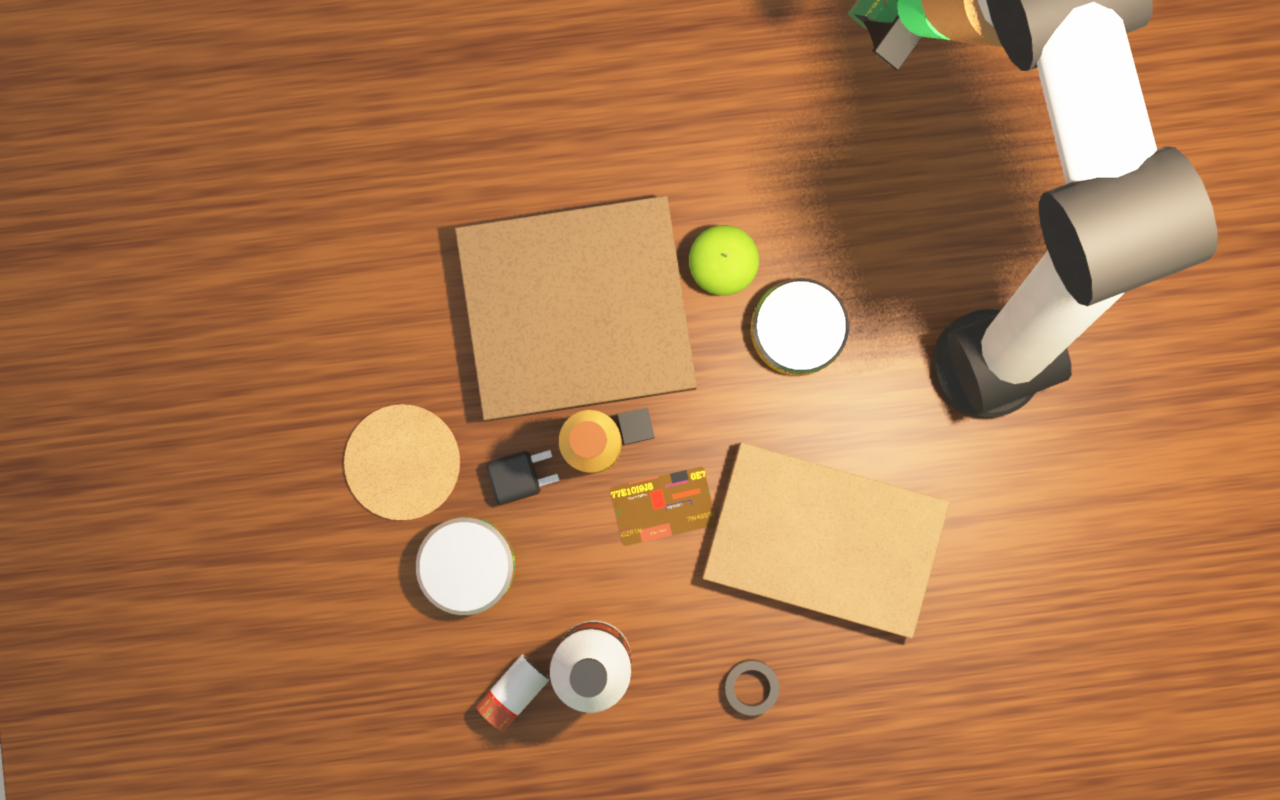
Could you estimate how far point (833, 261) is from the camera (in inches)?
60.56

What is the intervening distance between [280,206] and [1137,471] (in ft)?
2.642

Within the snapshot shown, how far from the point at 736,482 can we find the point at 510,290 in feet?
0.854

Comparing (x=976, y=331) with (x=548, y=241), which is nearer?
(x=976, y=331)

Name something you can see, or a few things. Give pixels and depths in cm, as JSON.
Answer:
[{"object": "box", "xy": [825, 540], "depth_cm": 149.2}, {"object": "battery", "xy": [512, 693], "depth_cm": 148.5}]

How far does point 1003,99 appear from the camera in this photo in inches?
60.87

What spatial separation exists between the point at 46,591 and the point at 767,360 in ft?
2.209

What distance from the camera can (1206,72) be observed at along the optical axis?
1547mm

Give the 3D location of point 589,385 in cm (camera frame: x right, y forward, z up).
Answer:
(-4.4, 149.7, 1.3)

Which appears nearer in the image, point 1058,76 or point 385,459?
point 1058,76

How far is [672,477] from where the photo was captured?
1.527 meters

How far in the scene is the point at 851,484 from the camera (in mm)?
1495

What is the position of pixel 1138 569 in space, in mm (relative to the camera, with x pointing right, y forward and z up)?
(444, 1524, -151)

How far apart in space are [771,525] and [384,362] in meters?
0.375

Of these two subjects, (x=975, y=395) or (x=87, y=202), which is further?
(x=87, y=202)

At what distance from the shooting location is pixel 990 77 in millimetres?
1547

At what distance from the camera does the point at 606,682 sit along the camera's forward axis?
1353 mm

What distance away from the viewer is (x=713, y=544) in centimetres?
149.2
